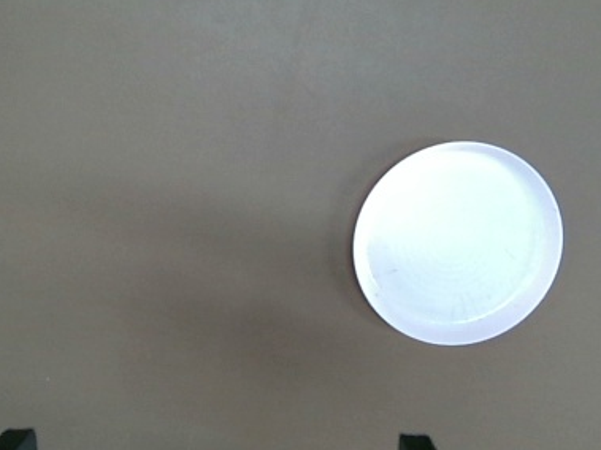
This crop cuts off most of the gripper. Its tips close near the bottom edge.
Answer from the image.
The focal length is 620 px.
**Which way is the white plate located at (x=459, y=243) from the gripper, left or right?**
right

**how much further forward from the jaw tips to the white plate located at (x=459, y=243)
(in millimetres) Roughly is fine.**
392 millimetres

